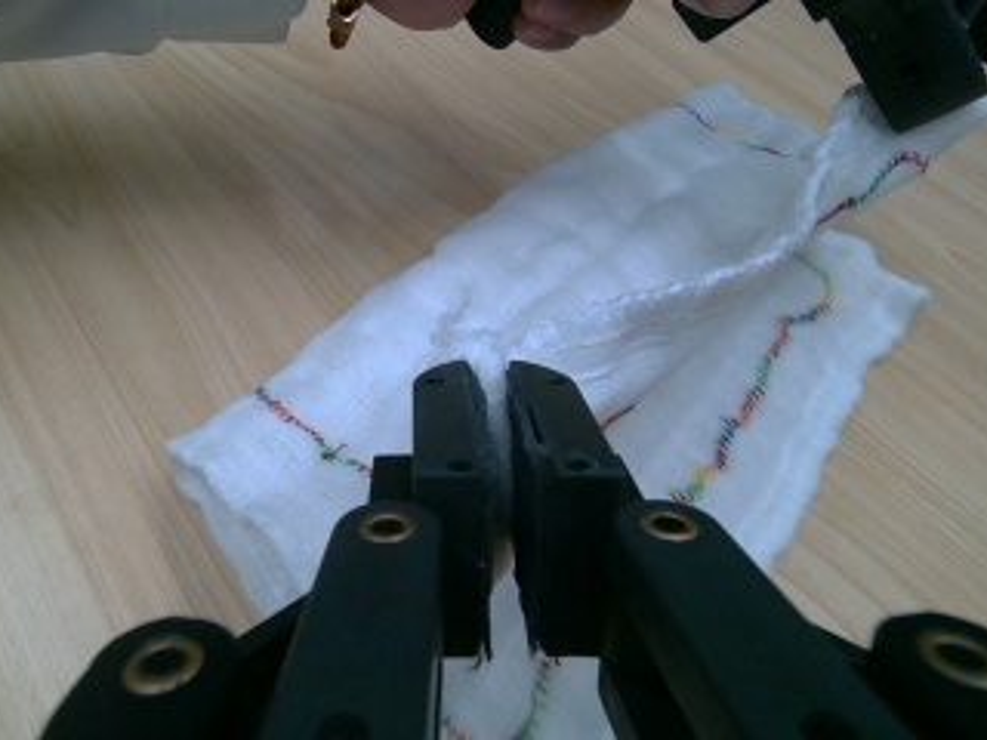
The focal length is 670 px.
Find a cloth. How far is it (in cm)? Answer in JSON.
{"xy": [658, 220], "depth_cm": 24.7}
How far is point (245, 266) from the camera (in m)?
0.225
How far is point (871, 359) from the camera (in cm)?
23.6
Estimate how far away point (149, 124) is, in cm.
26.2
